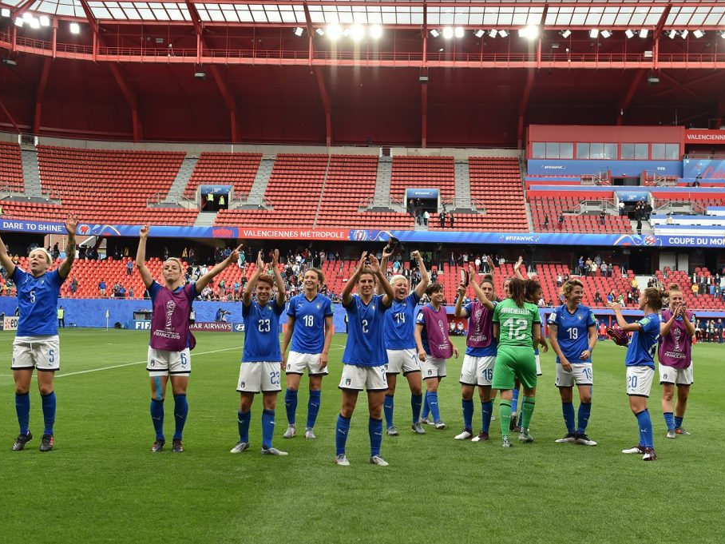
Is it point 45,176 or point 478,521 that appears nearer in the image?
point 478,521

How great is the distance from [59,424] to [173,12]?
40710 millimetres

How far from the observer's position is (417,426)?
1019 centimetres

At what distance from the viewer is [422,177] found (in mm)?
53929

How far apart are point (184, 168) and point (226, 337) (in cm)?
2408

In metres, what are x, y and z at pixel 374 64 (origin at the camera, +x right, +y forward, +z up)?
(0.76, 46.99, 13.73)

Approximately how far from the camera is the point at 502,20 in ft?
149

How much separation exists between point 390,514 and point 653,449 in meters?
4.31

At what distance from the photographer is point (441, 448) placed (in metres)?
8.89

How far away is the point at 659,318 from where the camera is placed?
911 cm

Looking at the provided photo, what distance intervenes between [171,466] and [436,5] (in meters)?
41.2

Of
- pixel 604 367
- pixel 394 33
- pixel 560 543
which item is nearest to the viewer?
pixel 560 543

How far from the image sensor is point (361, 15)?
4479 cm

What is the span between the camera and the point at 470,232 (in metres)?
46.8

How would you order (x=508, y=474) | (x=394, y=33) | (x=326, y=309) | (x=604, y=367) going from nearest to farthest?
(x=508, y=474) → (x=326, y=309) → (x=604, y=367) → (x=394, y=33)

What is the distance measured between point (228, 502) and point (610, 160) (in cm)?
5148

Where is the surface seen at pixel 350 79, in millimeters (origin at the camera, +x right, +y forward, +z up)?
(-828, 50556, 13698)

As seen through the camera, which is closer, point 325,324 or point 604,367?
point 325,324

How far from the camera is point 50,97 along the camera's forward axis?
53.2m

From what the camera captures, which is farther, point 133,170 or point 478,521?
point 133,170

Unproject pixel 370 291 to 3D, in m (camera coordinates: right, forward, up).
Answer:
(0.08, 7.78, -0.21)

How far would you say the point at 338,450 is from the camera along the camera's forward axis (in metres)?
7.77

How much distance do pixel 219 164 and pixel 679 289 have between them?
47.6 metres
